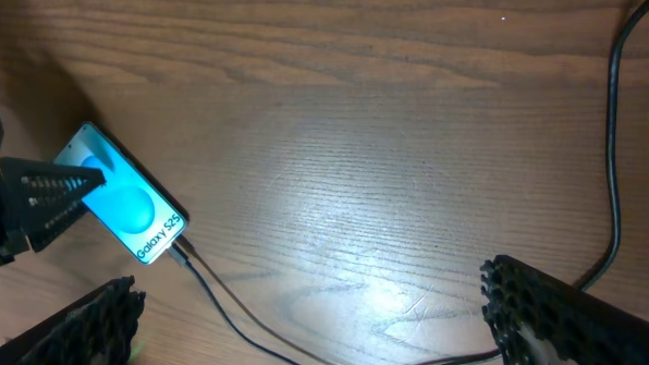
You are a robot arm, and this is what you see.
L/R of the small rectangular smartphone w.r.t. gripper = left
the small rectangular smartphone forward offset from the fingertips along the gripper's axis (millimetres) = 234
